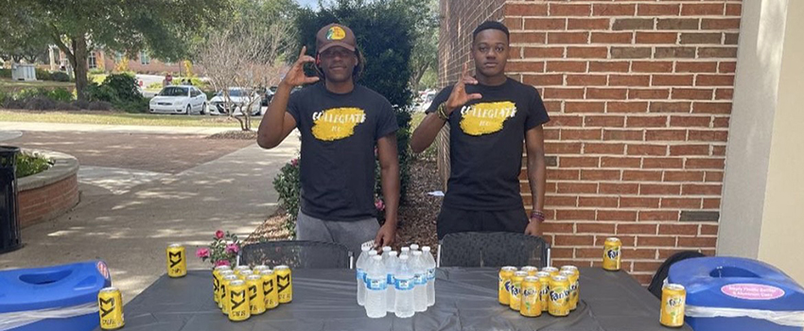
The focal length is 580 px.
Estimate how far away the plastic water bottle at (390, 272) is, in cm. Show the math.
Opposite edges: (390, 250), (390, 312)
Real size ≈ 24.0 cm
Size in pixels = 312 - 250 = 62 px
Distance from the camera = focal length * real size / size in pixels = 580 * 24.0 / 62 = 224.5 cm
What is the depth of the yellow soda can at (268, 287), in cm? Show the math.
Opposite edges: (267, 269), (272, 308)
Real size ≈ 15.4 cm
Size in pixels = sqrt((272 - 267)^2 + (308 - 269)^2) = 39 px
Distance from the camera = focal length * real size / size in pixels = 580 * 15.4 / 39 = 229.0 cm
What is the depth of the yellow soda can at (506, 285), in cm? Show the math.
Opposite edges: (509, 265), (500, 304)
Real size ≈ 15.5 cm
Size in pixels = sqrt((509 - 500)^2 + (304 - 265)^2) = 40 px
Distance from the camera = focal length * real size / size in pixels = 580 * 15.5 / 40 = 224.8 cm
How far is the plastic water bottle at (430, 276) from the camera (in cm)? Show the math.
Opposite edges: (427, 246), (433, 305)
Real size ≈ 23.3 cm
Size in pixels = sqrt((433 - 427)^2 + (305 - 246)^2) = 59 px
Distance from the camera = focal length * real size / size in pixels = 580 * 23.3 / 59 = 229.1 cm
